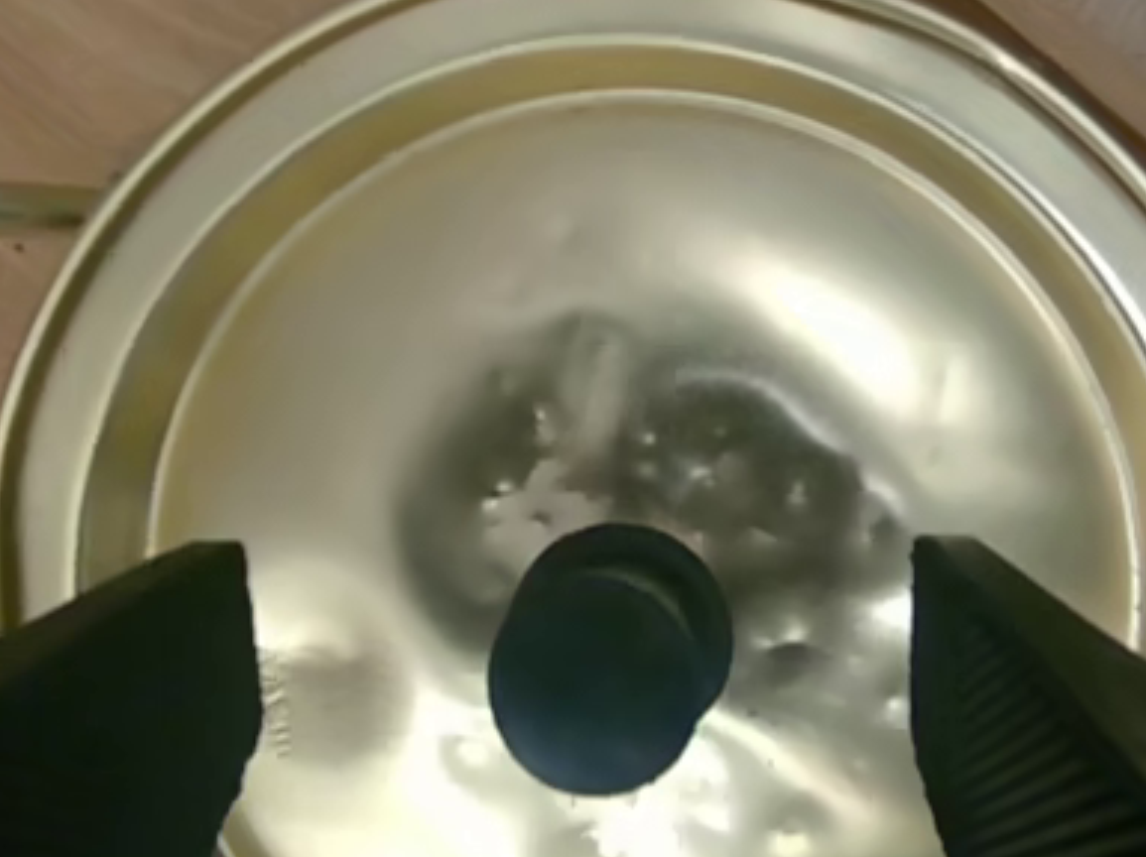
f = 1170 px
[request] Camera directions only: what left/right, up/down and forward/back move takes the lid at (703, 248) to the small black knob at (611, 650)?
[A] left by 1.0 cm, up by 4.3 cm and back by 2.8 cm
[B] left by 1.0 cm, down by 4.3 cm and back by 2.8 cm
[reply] B
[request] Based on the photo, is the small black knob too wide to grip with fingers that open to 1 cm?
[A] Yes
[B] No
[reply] A
